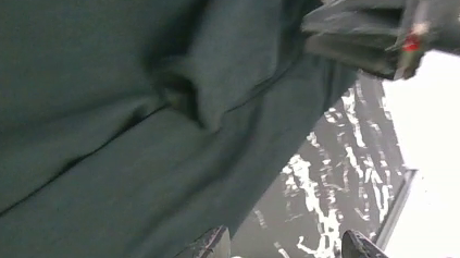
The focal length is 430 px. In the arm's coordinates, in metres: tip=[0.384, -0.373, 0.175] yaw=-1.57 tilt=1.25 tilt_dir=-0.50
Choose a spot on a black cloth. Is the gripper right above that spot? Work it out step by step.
Black cloth: at (85, 168)
Spot straight below the gripper: (57, 237)
Offset right in the image ≈ 0.012 m
Offset up in the image ≈ 0.041 m
Image right, in the arm's axes = (cos(yaw), sin(yaw)) = (cos(-1.57), sin(-1.57)) = (0.001, -1.000)
Image up, in the arm's axes = (-sin(yaw), cos(yaw)) = (1.000, 0.001)
Move = offset right * image right + offset up * image up = 0.012 * (0.001, -1.000) + 0.041 * (1.000, 0.001) = (0.041, -0.012) m
Goal = tip + move = (0.384, -0.373) + (0.041, -0.012) = (0.425, -0.385) m
Distance to move = sqrt(0.041^2 + (-0.012)^2) = 0.043 m
Lined up (within 0.02 m)? 0.043 >= 0.02, so no
